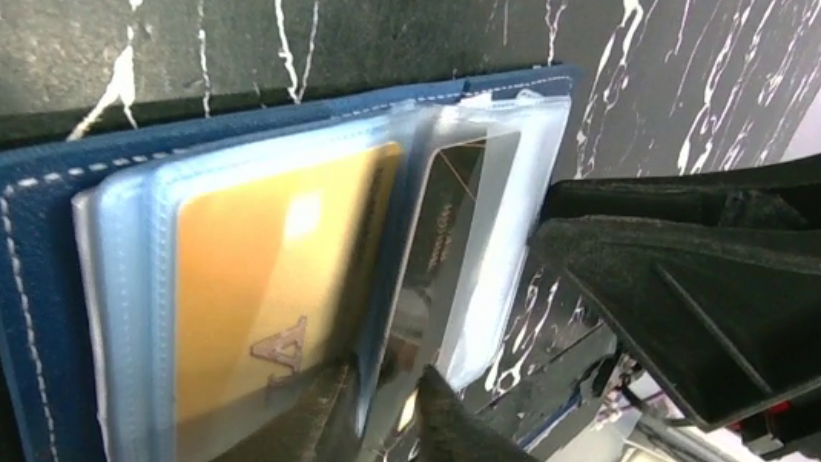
**Check whether the camera can see a gold card. (yes/no)**
Yes

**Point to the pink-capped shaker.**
Not in frame

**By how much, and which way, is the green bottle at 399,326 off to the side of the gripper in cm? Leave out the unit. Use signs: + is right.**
Green bottle not visible

